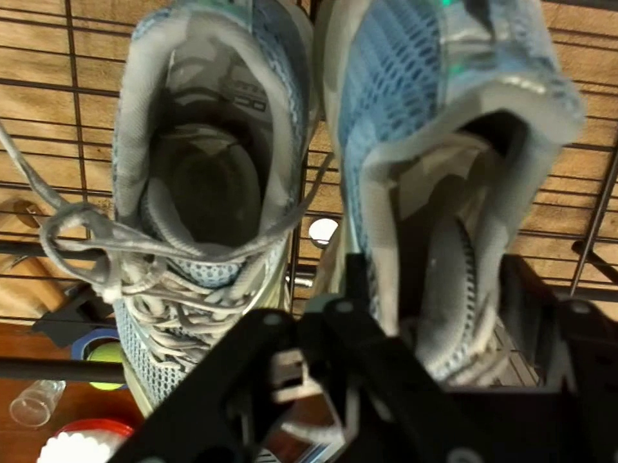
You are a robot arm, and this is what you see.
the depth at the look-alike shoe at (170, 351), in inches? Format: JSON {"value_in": 9.4}
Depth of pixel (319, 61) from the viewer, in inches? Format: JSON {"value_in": 8.0}
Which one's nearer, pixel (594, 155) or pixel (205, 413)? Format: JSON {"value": "pixel (205, 413)"}
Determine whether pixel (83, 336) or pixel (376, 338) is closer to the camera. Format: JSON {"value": "pixel (376, 338)"}
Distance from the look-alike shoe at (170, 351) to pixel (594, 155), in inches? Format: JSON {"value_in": 21.9}
